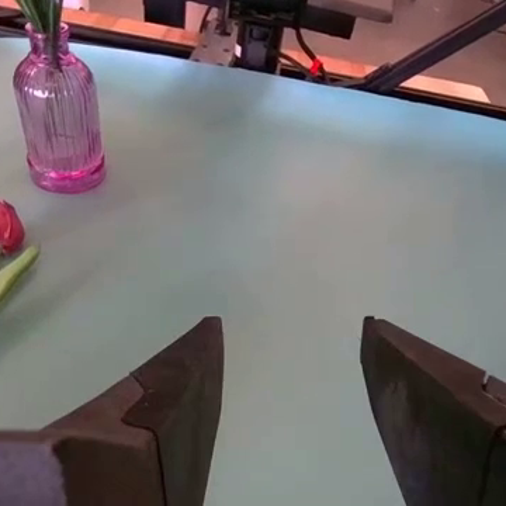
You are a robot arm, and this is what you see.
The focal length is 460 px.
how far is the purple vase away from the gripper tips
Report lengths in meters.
about 0.308 m
